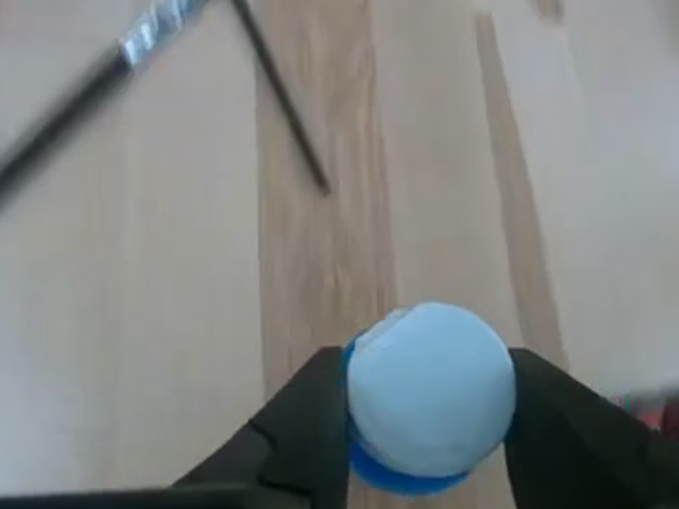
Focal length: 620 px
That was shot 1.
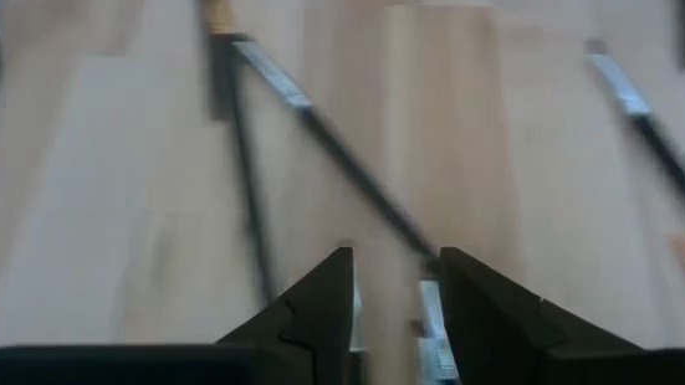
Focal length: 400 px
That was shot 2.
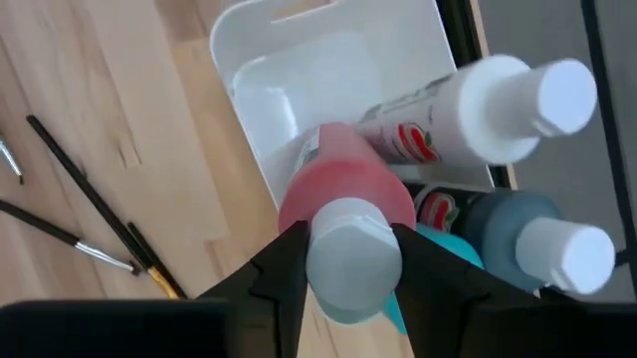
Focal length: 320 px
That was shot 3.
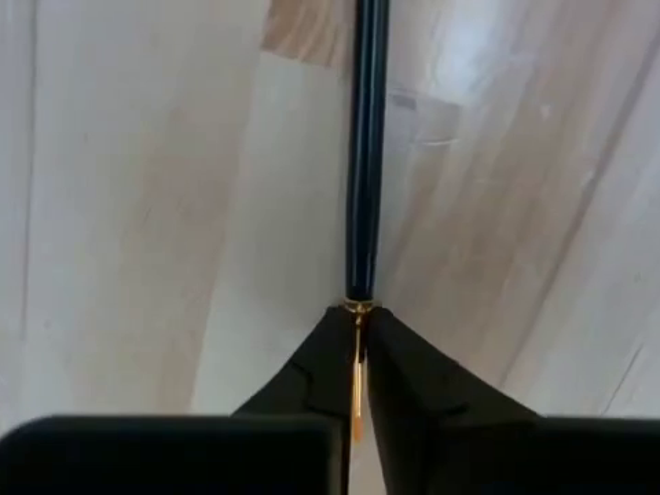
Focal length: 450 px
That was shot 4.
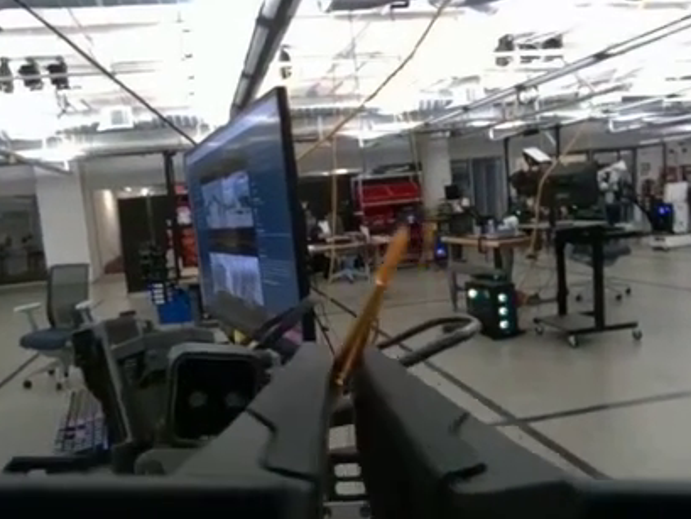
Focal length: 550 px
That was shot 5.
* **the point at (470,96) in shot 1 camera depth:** 25 cm
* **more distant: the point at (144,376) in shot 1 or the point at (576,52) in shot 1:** the point at (576,52) in shot 1
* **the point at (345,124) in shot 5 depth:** 533 cm
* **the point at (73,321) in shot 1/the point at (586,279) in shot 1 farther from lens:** the point at (586,279) in shot 1
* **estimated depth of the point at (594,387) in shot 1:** 21 cm
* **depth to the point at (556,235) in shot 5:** 484 cm
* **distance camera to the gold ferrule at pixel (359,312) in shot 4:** 10 cm
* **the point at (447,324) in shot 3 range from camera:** 7 cm
